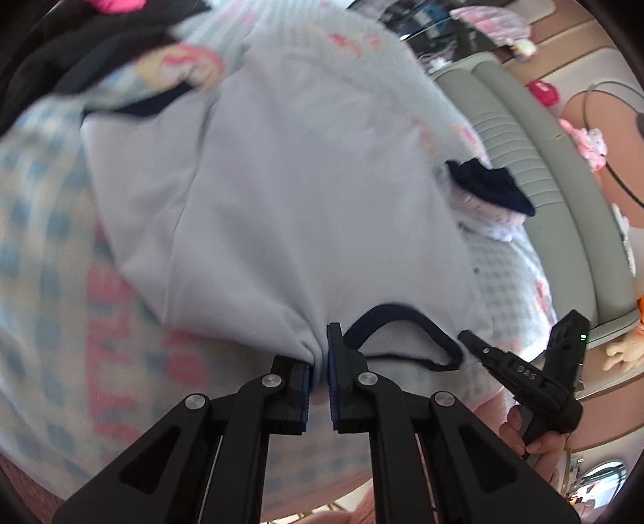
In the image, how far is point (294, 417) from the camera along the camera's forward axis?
6.7cm

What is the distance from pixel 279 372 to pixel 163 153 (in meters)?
0.136

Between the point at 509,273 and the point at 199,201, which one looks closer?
the point at 199,201

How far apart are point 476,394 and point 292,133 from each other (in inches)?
15.67

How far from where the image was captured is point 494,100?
80.9 centimetres

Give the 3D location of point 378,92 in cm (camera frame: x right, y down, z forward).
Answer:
(13.3, -39.2, 46.8)

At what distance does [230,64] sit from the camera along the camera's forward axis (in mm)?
212

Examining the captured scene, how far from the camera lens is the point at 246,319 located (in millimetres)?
107

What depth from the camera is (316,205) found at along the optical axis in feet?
0.610

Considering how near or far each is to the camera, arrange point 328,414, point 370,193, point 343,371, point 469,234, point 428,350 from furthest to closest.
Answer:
point 469,234, point 370,193, point 428,350, point 328,414, point 343,371

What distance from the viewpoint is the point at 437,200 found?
33.6cm

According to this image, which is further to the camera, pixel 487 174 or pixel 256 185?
pixel 487 174

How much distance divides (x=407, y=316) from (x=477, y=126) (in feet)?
3.664

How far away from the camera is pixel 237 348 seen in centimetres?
12.6

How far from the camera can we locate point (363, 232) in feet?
0.693

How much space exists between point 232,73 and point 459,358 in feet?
1.300

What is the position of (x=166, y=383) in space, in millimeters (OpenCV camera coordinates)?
(-76, 59, 94)

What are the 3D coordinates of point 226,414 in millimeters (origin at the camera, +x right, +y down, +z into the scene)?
(-31, 49, 65)

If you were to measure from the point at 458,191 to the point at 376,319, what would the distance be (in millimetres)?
377

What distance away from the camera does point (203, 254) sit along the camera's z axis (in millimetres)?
113

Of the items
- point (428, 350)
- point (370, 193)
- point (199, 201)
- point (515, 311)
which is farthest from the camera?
point (515, 311)

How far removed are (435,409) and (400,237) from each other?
19.8 cm

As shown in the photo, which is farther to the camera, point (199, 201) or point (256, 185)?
point (256, 185)
